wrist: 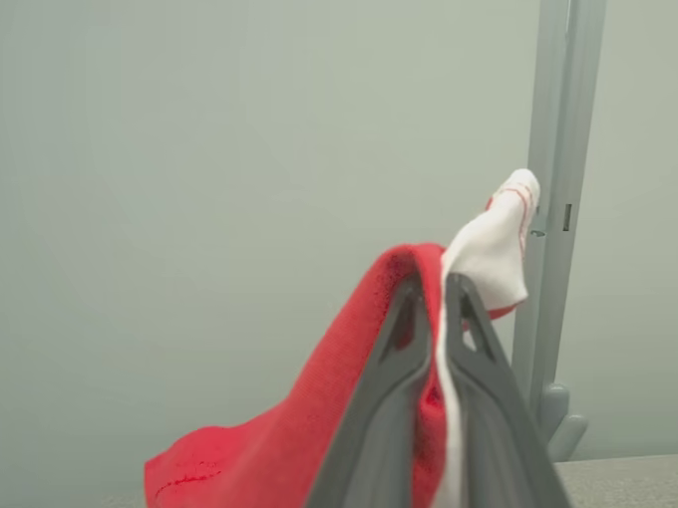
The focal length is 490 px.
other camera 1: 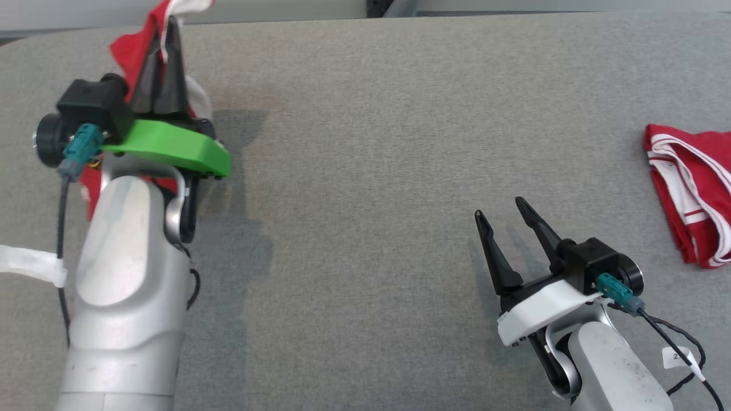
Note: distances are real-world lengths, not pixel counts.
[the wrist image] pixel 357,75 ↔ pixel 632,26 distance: 25.6 centimeters.
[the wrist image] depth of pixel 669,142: 42.5 centimeters.
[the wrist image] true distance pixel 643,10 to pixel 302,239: 38.1 centimeters.
